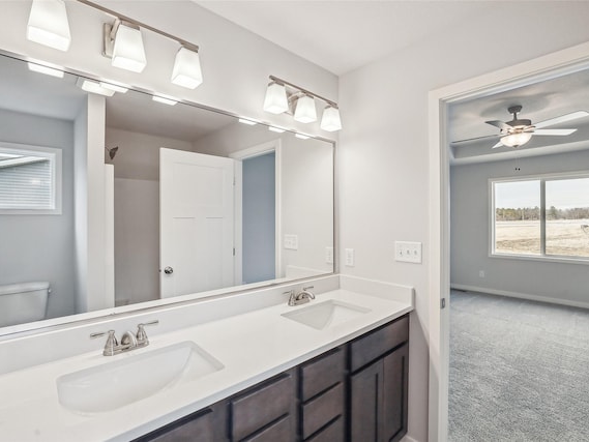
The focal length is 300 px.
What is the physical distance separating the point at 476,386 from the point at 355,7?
2.80m

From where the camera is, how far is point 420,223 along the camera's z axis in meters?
1.76

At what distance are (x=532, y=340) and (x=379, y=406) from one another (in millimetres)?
2879

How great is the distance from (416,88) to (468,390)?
2.28 meters

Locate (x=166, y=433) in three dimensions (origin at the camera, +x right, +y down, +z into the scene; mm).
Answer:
(-339, 560, 796)

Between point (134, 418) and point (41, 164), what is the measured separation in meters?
0.94

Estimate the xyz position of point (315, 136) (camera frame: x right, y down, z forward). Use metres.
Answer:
(0.14, -0.58, 2.05)

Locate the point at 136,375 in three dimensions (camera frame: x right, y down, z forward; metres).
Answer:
(-0.56, 0.55, 1.07)

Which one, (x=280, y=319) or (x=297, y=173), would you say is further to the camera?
(x=297, y=173)

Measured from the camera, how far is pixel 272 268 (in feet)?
6.22

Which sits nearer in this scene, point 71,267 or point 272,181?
point 71,267

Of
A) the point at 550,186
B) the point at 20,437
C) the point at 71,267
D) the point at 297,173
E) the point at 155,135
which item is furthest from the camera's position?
the point at 550,186

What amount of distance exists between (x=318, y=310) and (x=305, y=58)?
1606mm

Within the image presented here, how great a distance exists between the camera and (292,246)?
2010mm

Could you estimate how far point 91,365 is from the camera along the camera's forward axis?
3.37 feet

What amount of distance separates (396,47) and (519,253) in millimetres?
4974

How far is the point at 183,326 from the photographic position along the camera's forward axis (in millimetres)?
1391

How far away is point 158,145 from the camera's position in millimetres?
1422

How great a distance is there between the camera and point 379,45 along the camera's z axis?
1.80 m

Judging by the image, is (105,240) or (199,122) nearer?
(105,240)

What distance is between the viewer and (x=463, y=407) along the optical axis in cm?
214

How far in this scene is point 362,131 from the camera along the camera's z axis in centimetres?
204

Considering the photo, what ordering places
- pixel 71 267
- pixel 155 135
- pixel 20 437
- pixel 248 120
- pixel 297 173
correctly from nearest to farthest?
1. pixel 20 437
2. pixel 71 267
3. pixel 155 135
4. pixel 248 120
5. pixel 297 173
